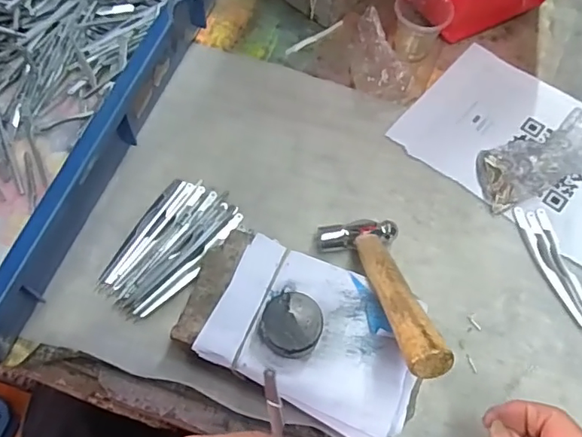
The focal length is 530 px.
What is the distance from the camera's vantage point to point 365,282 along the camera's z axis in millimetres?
366

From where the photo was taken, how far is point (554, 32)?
1.727ft

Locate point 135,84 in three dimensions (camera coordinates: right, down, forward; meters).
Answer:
(-0.119, -0.103, 0.397)

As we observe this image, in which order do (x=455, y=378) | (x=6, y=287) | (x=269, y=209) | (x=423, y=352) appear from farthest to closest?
(x=269, y=209), (x=455, y=378), (x=6, y=287), (x=423, y=352)

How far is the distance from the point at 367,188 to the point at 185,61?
21.0cm

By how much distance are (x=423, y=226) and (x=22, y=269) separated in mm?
296

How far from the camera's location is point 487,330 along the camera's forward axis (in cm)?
39.8

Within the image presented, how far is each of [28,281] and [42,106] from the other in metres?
0.181

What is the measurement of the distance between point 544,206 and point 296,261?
8.74 inches

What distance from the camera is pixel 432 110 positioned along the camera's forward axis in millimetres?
476

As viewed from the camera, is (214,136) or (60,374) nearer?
(60,374)

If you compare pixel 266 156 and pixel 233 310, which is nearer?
pixel 233 310

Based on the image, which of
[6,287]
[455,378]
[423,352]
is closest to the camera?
[423,352]

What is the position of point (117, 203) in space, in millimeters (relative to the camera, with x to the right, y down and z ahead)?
(-142, -13, 423)

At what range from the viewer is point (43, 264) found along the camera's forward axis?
0.361 m

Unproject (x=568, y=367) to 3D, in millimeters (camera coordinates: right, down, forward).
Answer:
(202, 108, 390)

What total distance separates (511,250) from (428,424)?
15.5 cm

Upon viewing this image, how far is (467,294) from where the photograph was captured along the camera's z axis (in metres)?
0.406

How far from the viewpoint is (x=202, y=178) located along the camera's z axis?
0.434 metres

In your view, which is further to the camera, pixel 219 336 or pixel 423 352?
pixel 219 336

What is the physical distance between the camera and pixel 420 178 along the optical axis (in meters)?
0.449

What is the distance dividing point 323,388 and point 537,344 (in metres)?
0.173

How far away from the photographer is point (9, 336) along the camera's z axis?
14.21 inches
